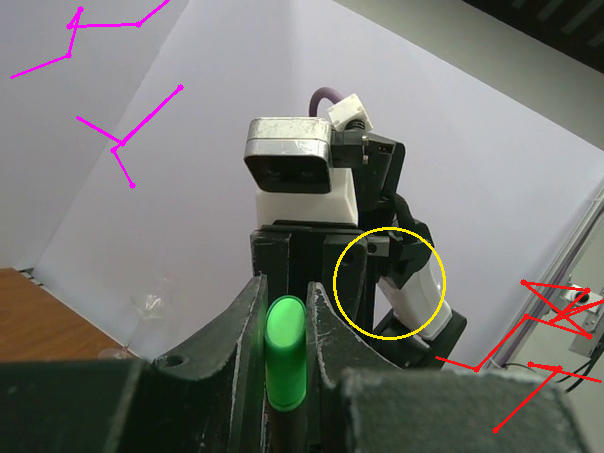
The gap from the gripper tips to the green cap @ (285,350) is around 4 centimeters.
